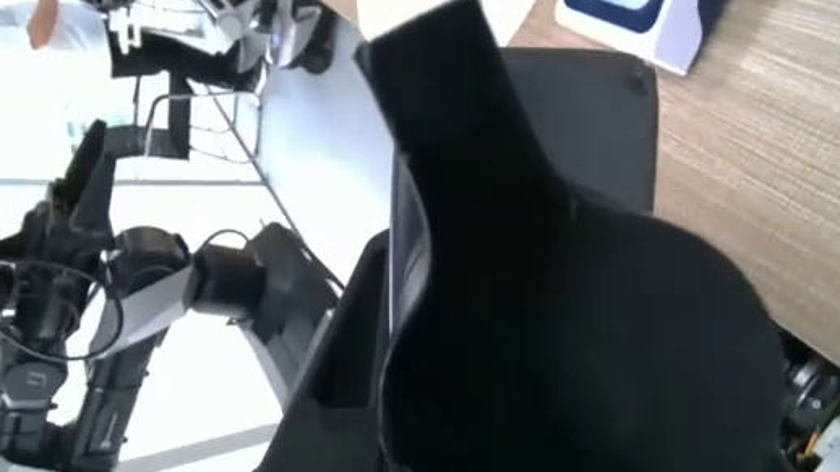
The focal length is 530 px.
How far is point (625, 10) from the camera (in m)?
0.33
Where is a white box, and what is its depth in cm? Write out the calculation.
Pixel: (652, 20)
Edge pixels: (570, 28), (712, 28)
Size in the image = 712 − 570 = 142 px
Real size ≈ 8.8 cm
Depth = focal length × real size / size in the image = 530 × 8.8 / 142 = 32.8 cm
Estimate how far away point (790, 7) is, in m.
0.30
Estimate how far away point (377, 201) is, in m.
2.04
